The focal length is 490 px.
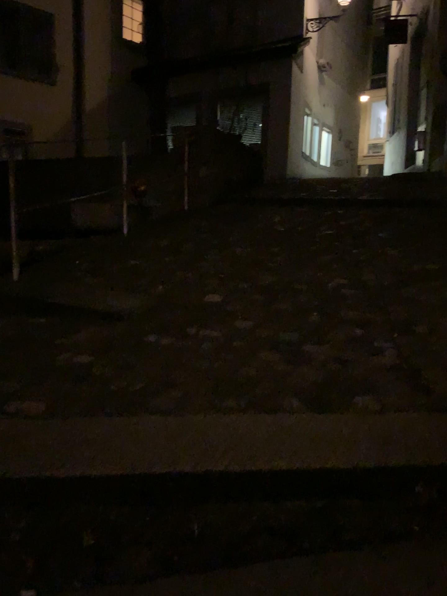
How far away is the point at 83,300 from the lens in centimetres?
271

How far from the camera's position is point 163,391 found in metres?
1.77

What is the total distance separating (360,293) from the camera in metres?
2.79

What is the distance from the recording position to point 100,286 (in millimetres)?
2906

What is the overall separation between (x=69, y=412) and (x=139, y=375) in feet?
1.14

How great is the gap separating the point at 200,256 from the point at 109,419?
2013mm

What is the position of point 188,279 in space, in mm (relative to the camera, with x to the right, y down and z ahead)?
(-206, -73, 3004)

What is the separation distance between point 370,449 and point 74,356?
122cm

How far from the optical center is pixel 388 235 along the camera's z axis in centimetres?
405

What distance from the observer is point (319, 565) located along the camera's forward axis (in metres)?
1.14

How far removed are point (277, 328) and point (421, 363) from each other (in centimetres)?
65

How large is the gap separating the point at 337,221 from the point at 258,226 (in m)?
0.78

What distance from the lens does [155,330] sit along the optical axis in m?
2.33

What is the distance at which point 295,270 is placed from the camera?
319 centimetres

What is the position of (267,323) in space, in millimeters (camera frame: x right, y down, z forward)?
(220, 156, 2406)

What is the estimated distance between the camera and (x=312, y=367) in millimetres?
1985

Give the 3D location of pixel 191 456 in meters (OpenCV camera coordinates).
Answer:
(-0.09, 0.47, 1.41)

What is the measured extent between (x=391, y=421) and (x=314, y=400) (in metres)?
0.26
